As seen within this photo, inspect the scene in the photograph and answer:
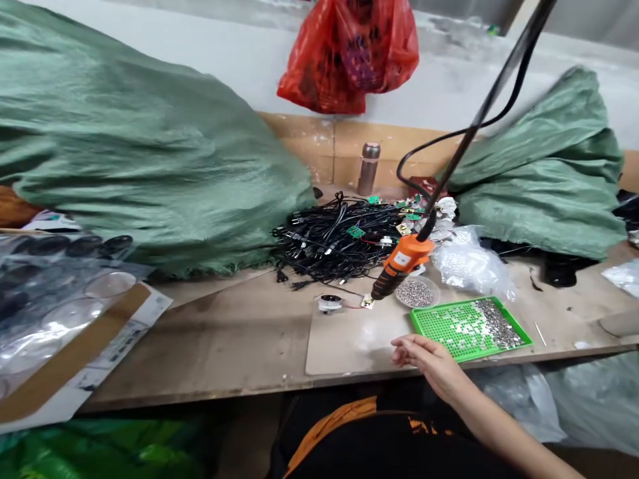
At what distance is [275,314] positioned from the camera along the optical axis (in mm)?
521

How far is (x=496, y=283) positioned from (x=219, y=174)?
2.437 ft

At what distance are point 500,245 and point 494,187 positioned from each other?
265 mm

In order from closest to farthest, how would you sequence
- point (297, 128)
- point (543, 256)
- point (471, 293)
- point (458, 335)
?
point (458, 335)
point (471, 293)
point (543, 256)
point (297, 128)

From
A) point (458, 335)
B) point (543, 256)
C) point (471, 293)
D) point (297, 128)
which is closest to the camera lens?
point (458, 335)

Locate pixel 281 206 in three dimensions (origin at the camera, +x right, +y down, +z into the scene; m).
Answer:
(-0.088, -0.110, 0.568)

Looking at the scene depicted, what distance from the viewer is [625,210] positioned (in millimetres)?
731

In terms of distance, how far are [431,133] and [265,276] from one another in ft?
2.97

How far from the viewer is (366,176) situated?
820 millimetres

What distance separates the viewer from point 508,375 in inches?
23.57

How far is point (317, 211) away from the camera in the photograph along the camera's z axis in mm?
607

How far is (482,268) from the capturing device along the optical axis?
1.558ft

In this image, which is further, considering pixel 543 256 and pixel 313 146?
pixel 313 146

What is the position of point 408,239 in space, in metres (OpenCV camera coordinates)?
(0.099, 0.000, 0.216)

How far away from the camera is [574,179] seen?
477 millimetres

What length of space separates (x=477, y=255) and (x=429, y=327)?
27.7 cm

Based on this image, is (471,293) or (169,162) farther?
(471,293)

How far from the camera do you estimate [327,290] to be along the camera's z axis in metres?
0.56

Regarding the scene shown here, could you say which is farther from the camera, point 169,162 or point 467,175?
point 467,175

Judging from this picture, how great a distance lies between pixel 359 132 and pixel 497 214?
0.61 m

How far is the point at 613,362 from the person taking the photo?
1.358 feet

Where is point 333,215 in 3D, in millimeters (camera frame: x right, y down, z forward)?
(44, -86, 587)

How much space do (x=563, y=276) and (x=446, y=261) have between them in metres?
0.43
